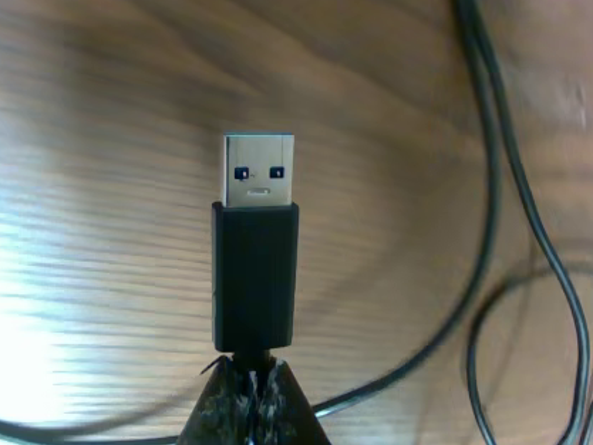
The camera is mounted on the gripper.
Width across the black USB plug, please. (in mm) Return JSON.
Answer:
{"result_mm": 16}
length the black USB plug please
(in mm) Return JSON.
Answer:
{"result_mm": 43}
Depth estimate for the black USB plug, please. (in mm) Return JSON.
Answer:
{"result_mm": 90}
